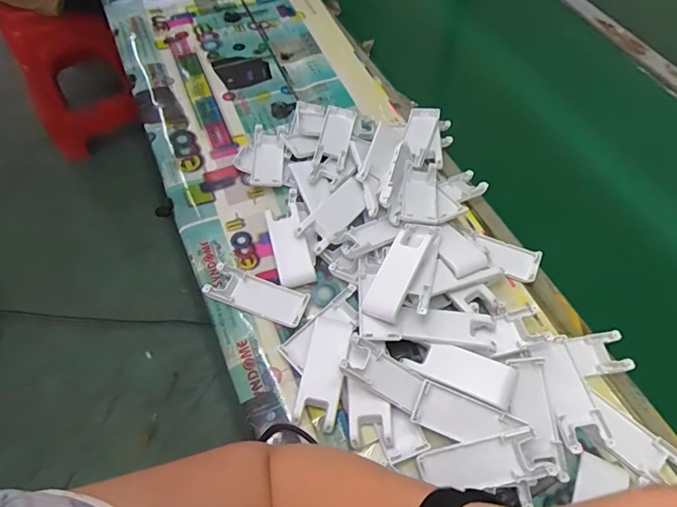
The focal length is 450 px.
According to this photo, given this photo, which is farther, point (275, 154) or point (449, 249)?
point (275, 154)

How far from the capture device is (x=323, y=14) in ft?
2.497

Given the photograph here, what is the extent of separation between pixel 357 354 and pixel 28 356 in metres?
1.164

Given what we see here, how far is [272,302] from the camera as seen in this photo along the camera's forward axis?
1.540 feet

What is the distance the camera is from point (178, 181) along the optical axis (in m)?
0.554

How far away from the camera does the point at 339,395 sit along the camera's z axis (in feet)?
1.363

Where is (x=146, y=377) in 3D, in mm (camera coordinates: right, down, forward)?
(-511, 331, 1194)

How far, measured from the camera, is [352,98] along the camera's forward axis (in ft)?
2.141

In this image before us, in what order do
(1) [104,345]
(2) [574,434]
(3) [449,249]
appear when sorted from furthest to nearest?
1. (1) [104,345]
2. (3) [449,249]
3. (2) [574,434]

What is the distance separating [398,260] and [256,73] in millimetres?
409

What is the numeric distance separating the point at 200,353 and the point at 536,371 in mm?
947

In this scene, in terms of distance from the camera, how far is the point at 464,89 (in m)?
0.969

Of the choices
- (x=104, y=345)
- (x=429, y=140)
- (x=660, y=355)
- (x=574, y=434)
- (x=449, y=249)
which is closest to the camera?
(x=574, y=434)

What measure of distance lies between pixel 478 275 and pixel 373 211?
136 millimetres

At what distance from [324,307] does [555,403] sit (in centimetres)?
23.7

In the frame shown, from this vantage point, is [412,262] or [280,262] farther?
[280,262]

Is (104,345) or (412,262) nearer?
(412,262)

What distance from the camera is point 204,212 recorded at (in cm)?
53.7

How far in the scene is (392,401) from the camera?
40.5 centimetres

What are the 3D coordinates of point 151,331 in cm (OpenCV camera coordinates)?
(-51.3, 21.3, 122.8)

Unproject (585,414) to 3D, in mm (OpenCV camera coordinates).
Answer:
(223, 145, 405)

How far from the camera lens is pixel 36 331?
3.984ft

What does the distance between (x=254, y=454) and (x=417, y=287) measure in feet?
0.712
